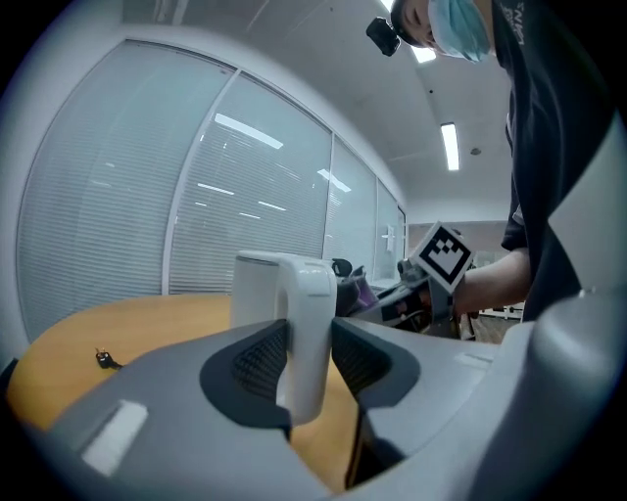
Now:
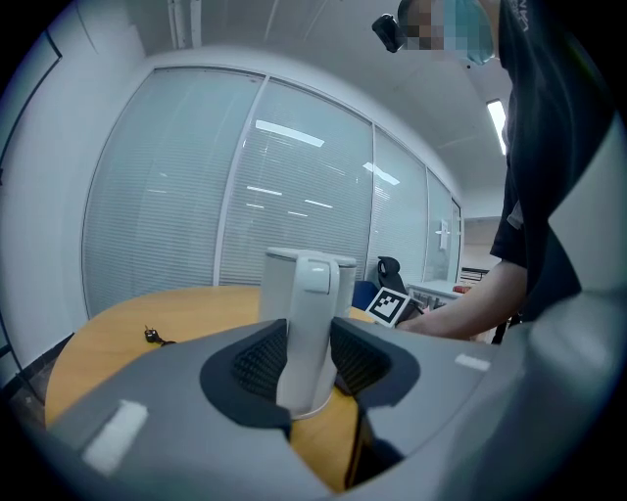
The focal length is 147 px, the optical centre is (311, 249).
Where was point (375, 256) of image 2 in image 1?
[329, 259]
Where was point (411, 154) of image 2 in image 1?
[364, 164]
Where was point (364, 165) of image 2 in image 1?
[319, 172]
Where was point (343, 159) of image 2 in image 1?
[301, 164]
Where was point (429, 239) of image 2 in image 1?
[377, 242]
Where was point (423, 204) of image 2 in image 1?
[372, 211]
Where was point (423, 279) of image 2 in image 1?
[373, 278]
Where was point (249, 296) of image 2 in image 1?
[203, 305]
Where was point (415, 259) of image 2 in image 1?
[365, 261]
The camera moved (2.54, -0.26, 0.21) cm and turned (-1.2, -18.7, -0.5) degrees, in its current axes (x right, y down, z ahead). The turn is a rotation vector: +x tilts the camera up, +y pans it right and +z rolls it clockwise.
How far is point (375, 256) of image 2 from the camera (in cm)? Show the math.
Match in image 1: (329, 259)
Lens distortion: small
Without the rotation = (329, 259) rotated by (1.2, 18.7, 0.5) degrees = (382, 257)
Parallax in x = 382 - 375 = 7 px, too small to triangulate
Depth by eye ≈ 125.1 cm
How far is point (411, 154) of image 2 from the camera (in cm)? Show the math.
Match in image 1: (364, 164)
Lens distortion: too large to triangulate
Depth by eye ≈ 148.7 cm
